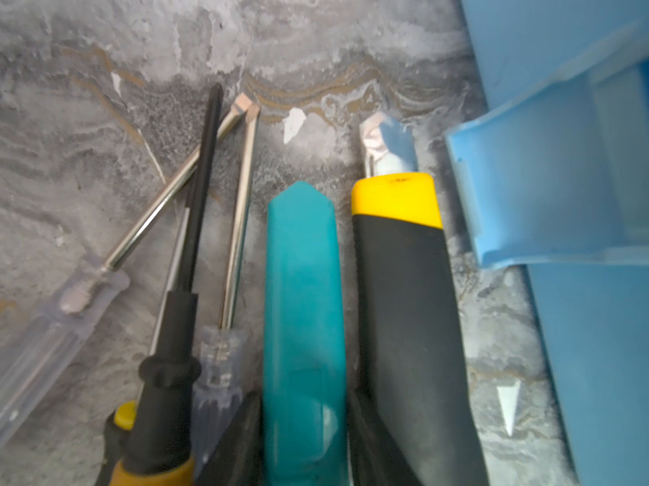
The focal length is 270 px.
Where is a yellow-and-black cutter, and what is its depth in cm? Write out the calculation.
Position in the image: (414, 367)
Edge pixels: (359, 311), (455, 295)
Apparent span = sqrt((455 - 359)**2 + (311 - 295)**2) = 97 px
Physical span ~ 3.3 cm
Distance = focal length * physical span / apparent span = 270 * 3.3 / 97 = 9.2 cm
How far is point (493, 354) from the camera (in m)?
0.108
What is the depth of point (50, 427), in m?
0.091
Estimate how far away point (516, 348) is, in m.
0.109
